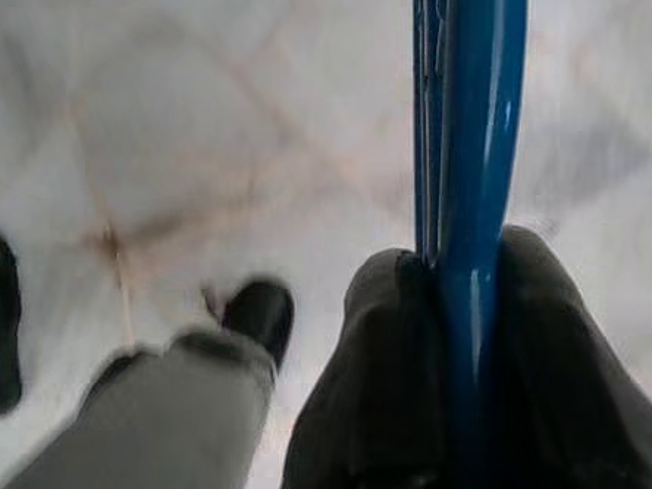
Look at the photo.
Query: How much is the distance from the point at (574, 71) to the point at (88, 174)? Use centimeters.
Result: roughly 52.4 centimeters
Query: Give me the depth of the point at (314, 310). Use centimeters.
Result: I'd say 63.3 centimeters.
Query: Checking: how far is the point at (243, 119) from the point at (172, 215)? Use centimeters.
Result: Roughly 12.3 centimeters.
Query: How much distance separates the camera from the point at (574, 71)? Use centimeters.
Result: Roughly 62.6 centimeters from the viewpoint.
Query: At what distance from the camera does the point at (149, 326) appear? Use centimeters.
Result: It's 63.8 centimeters away.
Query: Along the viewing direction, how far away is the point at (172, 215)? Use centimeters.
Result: Roughly 63.2 centimeters.
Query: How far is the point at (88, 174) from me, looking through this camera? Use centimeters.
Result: It's 63.1 centimeters away.
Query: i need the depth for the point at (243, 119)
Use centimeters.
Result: Its depth is about 62.7 centimeters.
